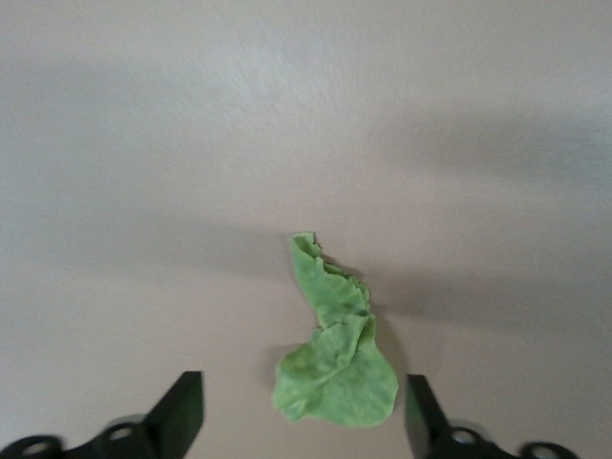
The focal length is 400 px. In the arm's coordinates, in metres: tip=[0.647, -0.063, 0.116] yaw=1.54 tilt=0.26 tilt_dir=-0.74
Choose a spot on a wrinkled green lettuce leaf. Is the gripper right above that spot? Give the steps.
Wrinkled green lettuce leaf: pixel (337, 379)
Spot straight below the gripper: (341, 296)
Offset right in the image ≈ -0.005 m
Offset up in the image ≈ -0.071 m
Image right, in the arm's axes = (cos(yaw), sin(yaw)) = (cos(1.54), sin(1.54)) = (0.031, 1.000)
Image up, in the arm's axes = (-sin(yaw), cos(yaw)) = (-1.000, 0.031)
Move = offset right · image right + offset up · image up = -0.005 · (0.031, 1.000) + (-0.071) · (-1.000, 0.031) = (0.071, -0.007) m
New position = tip + move = (0.647, -0.063) + (0.071, -0.007) = (0.718, -0.070) m
Distance to move = √(0.071² + (-0.007)²) = 0.071 m
Lined up (within 0.02 m)? 0.071 ≥ 0.02, so no
